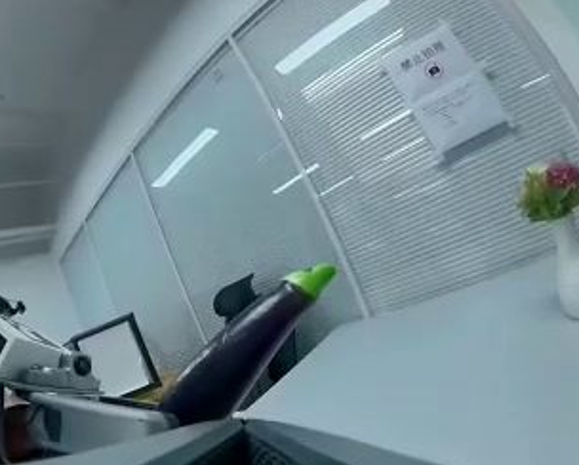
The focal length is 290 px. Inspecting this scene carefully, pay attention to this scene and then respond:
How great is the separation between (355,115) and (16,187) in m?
3.733

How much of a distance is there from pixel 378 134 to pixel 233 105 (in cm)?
80.5

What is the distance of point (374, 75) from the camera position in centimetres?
118.4

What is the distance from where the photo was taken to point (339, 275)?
4.358ft

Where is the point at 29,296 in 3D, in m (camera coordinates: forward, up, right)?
(2.618, -0.666, -3.148)

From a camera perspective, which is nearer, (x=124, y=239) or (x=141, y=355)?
(x=141, y=355)

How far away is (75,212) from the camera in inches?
101.94

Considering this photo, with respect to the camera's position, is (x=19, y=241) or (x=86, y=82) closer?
(x=86, y=82)

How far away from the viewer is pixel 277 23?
1.374 metres

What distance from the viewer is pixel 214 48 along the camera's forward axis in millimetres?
1531

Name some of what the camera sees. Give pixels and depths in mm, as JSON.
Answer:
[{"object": "eggplant", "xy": [246, 334], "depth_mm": 154}]

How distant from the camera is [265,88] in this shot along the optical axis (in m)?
1.442

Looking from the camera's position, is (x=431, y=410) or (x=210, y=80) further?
(x=210, y=80)

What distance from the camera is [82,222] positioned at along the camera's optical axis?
2.517m

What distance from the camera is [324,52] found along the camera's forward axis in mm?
1277

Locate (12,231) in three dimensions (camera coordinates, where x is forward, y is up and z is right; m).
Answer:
(2.461, 0.144, -3.152)

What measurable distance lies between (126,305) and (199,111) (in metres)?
1.762

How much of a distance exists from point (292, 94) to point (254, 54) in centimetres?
35.0
